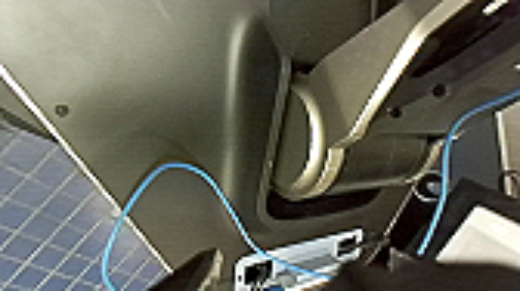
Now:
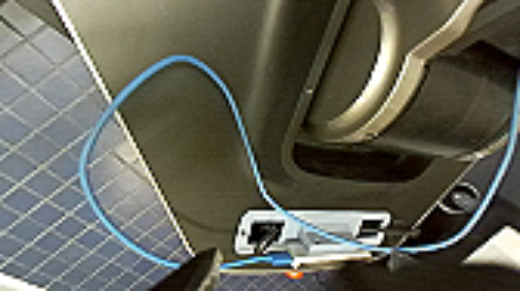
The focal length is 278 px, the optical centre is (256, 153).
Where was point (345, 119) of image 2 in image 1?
[298, 185]
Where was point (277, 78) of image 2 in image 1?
[243, 155]
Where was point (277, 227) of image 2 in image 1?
[266, 266]
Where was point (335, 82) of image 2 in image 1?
[287, 155]
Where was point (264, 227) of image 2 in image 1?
[257, 268]
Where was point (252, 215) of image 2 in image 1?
[243, 261]
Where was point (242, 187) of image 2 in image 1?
[232, 241]
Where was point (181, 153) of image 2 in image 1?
[177, 228]
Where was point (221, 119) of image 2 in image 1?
[204, 195]
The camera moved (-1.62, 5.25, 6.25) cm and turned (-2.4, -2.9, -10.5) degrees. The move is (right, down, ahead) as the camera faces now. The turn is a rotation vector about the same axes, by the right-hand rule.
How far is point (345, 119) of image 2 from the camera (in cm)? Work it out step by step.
In image 1: (298, 185)
Lens distortion: small
Corrected for the turn = (298, 185) rotated by (2.4, 2.9, 10.5) degrees = (307, 182)
Disparity in y = 182 - 119 = 63 px
Pixels from centre = 182 - 153 = 29 px
Depth = (focal length × move down - pixels from centre × move ahead) / disparity = (278 × 5.25 - 29 × 6.25) / 63 = (1459.5 - 181.25) / 63 = 1278.25 / 63 = 20.3 cm
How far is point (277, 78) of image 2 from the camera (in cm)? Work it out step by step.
In image 1: (243, 155)
Lens distortion: small
Corrected for the turn = (243, 155) rotated by (2.4, 2.9, 10.5) degrees = (258, 142)
Disparity in y = 142 - 78 = 64 px
Pixels from centre = 142 - 153 = -11 px
Depth = (focal length × move down - pixels from centre × move ahead) / disparity = (278 × 5.25 - (-11) × 6.25) / 64 = (1459.5 - (-68.75)) / 64 = 1528.25 / 64 = 23.9 cm
